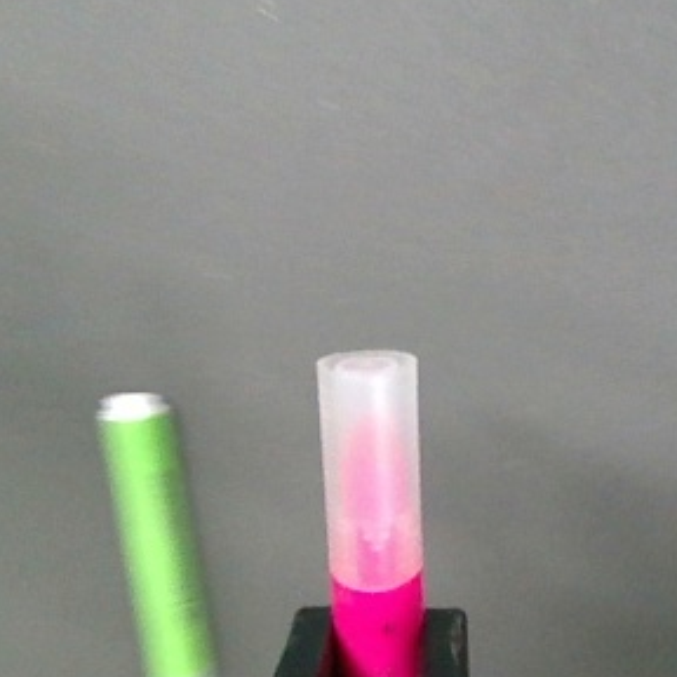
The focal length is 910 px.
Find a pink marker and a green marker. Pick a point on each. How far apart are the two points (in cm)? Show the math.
Pink marker: pixel (367, 389), depth ≈ 13.7 cm
Green marker: pixel (137, 431), depth ≈ 28.0 cm
Difference in the image plane ≈ 8.4 cm
Depth difference = 28.0 − 13.7 = 14.3 cm
Straight-line distance = √(difference in the image plane² + depth difference²) = √(8.4² + 14.3²) = 16.6 cm
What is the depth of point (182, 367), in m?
0.28
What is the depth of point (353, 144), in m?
0.26
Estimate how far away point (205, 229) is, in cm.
27.3
